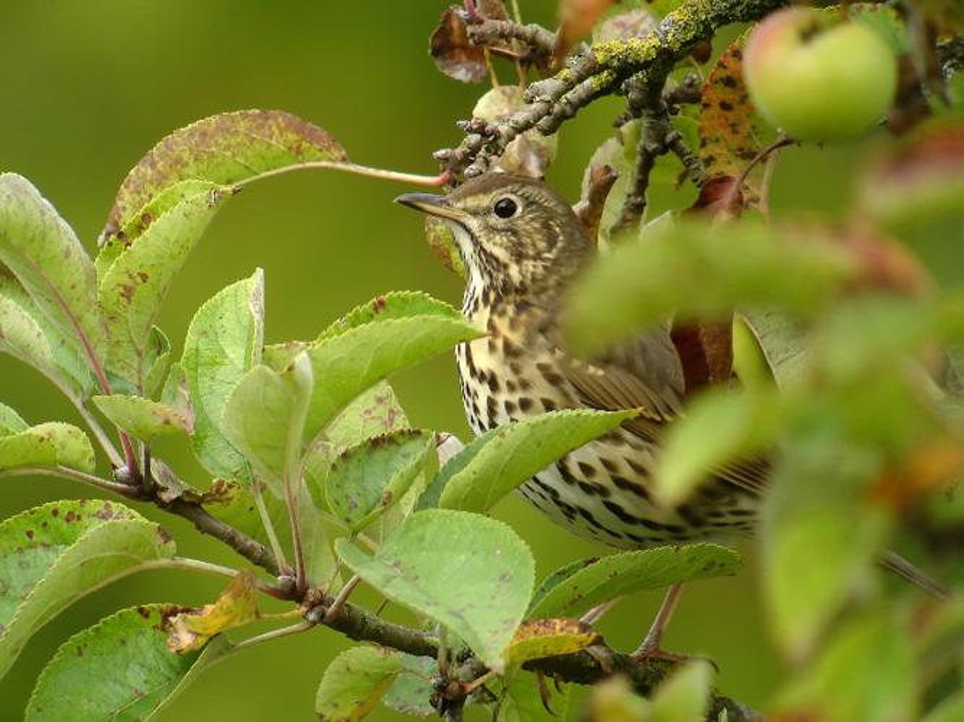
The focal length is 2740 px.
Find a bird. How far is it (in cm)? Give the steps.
Location: (548, 376)
Opposite edges: (457, 189), (678, 592)
Size in the image = √((678 - 457)² + (592 - 189)²) = 460 px
Real size ≈ 15.3 cm
Distance = focal length × real size / size in the image = 2740 × 15.3 / 460 = 91.1 cm
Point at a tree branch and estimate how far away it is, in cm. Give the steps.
Location: (548, 666)
Opposite edges: (305, 618), (760, 718)
Size in the image = √((760 - 305)² + (718 - 618)²) = 466 px
Real size ≈ 12.2 cm
Distance = focal length × real size / size in the image = 2740 × 12.2 / 466 = 71.7 cm
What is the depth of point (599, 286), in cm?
43.7
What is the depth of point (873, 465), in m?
0.440
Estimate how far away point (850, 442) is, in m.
0.438
